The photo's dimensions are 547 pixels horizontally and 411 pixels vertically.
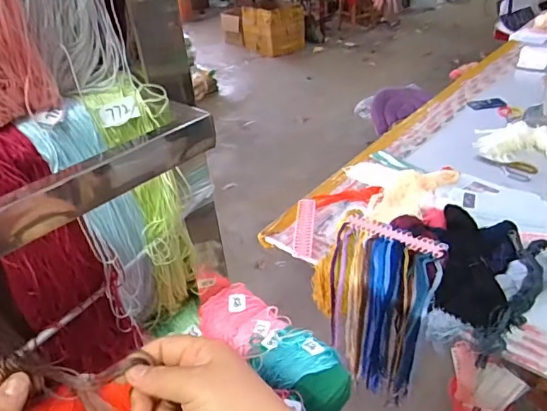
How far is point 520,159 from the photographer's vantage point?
1.775 m

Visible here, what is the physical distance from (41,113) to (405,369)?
120.1 cm

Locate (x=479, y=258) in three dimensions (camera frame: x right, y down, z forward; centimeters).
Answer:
(55.8, 14.6, 122.9)

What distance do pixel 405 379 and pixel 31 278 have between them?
1200 millimetres

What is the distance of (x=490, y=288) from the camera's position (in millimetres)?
1173

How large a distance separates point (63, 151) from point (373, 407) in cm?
146.0

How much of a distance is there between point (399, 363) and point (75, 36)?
3.994 ft

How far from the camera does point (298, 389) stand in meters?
0.501

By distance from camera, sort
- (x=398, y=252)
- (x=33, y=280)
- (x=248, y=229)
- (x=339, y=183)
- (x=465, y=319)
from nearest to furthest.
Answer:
(x=33, y=280) < (x=465, y=319) < (x=398, y=252) < (x=339, y=183) < (x=248, y=229)

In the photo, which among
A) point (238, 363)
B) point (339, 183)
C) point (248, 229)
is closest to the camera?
point (238, 363)

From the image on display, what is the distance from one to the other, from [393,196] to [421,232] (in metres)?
0.271

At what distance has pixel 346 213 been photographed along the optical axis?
4.927 feet

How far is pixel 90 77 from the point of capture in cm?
39.9

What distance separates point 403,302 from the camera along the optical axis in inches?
47.41

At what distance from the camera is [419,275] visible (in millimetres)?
1224

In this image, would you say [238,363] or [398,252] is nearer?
[238,363]

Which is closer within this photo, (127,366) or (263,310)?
(127,366)

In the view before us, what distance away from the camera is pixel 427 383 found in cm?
151.8

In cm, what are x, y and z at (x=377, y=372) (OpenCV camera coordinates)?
(31.9, 51.1, 136.9)

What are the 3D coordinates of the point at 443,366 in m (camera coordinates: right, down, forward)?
(0.583, 0.554, 1.532)

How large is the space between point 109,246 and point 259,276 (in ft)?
6.074

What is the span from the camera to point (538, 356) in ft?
3.437

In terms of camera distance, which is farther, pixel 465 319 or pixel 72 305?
pixel 465 319
